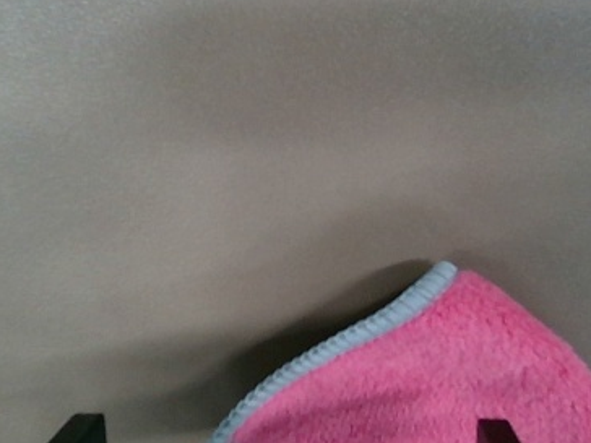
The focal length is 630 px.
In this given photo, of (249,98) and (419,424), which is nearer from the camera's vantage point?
(249,98)

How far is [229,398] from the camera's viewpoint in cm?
17.4

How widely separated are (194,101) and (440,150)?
0.202 ft

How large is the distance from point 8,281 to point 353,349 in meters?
0.088

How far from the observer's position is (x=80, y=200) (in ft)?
0.511

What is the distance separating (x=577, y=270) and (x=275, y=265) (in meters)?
0.082

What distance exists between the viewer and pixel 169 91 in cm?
14.9

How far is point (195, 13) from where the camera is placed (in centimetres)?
14.4

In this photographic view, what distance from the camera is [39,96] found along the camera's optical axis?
0.148m

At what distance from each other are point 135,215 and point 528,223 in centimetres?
10.1

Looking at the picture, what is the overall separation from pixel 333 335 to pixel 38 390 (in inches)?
3.10

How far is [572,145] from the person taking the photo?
0.156m

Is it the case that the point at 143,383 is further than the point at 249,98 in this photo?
Yes

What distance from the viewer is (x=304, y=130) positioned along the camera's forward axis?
153 millimetres

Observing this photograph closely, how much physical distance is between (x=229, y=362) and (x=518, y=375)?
3.03 inches

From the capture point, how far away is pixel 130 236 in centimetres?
15.9

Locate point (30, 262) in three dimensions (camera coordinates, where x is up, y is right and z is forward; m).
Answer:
(-0.010, -0.065, 0.160)

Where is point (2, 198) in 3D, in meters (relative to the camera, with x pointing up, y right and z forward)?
(0.006, -0.070, 0.155)

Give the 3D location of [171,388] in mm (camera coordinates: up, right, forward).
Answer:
(-45, -33, 172)

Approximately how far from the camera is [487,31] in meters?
0.147
